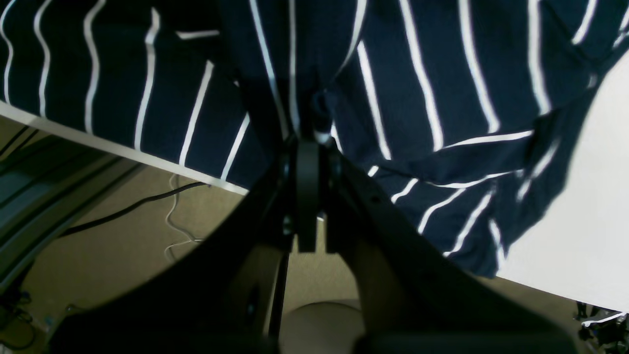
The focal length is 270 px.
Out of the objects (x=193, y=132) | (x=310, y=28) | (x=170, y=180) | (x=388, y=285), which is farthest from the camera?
(x=170, y=180)

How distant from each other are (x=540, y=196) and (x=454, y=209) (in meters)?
0.056

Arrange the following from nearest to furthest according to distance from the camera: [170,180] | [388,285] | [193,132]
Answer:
[388,285] < [193,132] < [170,180]

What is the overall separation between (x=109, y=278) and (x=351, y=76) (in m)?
1.623

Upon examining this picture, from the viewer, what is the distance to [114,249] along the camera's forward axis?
119.8 cm

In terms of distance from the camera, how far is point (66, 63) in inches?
5.63

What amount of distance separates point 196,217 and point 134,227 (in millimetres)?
289

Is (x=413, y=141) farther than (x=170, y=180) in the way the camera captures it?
No

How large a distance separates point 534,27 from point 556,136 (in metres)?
0.067

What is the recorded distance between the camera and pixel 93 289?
1.330 m

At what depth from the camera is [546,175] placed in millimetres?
167

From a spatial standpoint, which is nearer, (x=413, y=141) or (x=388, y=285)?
(x=388, y=285)

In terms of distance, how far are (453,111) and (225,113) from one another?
4.85 inches

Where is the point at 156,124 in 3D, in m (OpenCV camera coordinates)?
(-0.093, -0.031, 0.157)

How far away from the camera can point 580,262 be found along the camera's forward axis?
221 millimetres

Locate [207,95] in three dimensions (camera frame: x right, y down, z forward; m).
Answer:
(-0.059, -0.045, 0.149)

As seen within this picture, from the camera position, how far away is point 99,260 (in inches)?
48.64

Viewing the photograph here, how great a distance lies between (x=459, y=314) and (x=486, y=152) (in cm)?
13.8

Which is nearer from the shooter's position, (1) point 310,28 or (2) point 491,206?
(1) point 310,28

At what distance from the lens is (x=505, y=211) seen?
0.589 ft

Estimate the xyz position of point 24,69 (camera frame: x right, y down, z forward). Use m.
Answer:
(-0.161, -0.060, 0.146)

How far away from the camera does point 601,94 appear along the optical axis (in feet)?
0.509

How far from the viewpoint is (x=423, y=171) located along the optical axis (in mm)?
164
